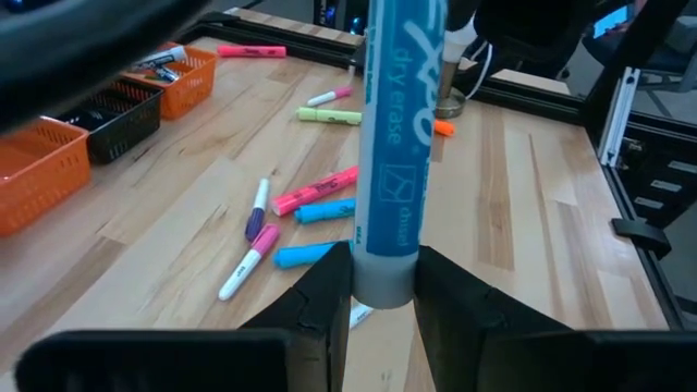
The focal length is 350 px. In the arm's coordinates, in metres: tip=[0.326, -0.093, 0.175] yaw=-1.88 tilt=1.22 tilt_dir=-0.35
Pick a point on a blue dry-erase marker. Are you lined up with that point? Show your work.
Blue dry-erase marker: pixel (405, 25)
Where the gripper would land if it went straight down: (383, 260)
Gap right in the image: about -0.005 m, ignoring height (the point only appears right of the landing spot because of the viewpoint)
Gap up in the image: about 0.012 m
Image right, in the arm's axes = (cos(yaw), sin(yaw)) = (cos(-1.88), sin(-1.88)) = (-0.304, -0.953)
Image up, in the arm's axes = (-sin(yaw), cos(yaw)) = (0.953, -0.304)
Move = gap right * image right + gap up * image up = -0.005 * (-0.304, -0.953) + 0.012 * (0.953, -0.304) = (0.013, 0.001) m
Target = tip + move = (0.326, -0.093) + (0.013, 0.001) = (0.339, -0.092) m
Distance to move = sqrt(0.013^2 + 0.001^2) = 0.013 m
Lined up (within 0.02 m)? 0.013 < 0.02, so yes
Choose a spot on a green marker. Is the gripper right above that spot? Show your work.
Green marker: pixel (308, 114)
Where the gripper would land if it went straight down: (383, 260)
Gap right in the image: about -0.056 m
Gap up in the image: about 0.391 m
Image right, in the arm's axes = (cos(yaw), sin(yaw)) = (cos(-1.88), sin(-1.88)) = (-0.304, -0.953)
Image up, in the arm's axes = (-sin(yaw), cos(yaw)) = (0.953, -0.304)
Move = gap right * image right + gap up * image up = -0.056 * (-0.304, -0.953) + 0.391 * (0.953, -0.304) = (0.390, -0.065) m
Target = tip + move = (0.326, -0.093) + (0.390, -0.065) = (0.716, -0.158) m
Distance to move = sqrt(0.390^2 + (-0.065)^2) = 0.395 m
Lined up (within 0.02 m)? 0.395 >= 0.02, so no
